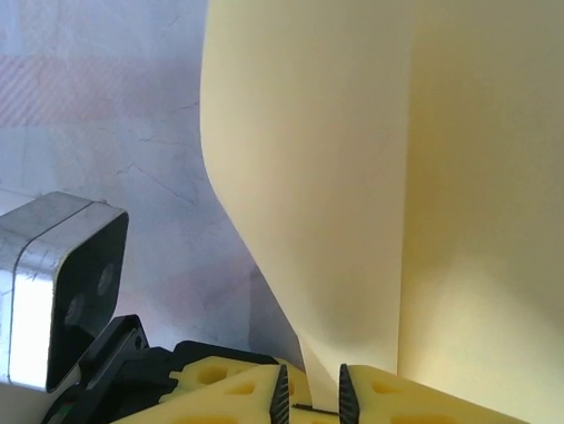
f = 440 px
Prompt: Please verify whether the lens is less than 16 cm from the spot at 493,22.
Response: Yes.

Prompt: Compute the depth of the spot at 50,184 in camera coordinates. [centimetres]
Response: 36.8 cm.

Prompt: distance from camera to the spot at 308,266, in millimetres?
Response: 125 mm.

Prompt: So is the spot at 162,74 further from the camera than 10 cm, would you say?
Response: Yes.

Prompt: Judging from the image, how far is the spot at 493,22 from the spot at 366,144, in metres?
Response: 0.039 m.

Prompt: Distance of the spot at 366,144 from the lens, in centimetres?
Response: 11.3 cm.

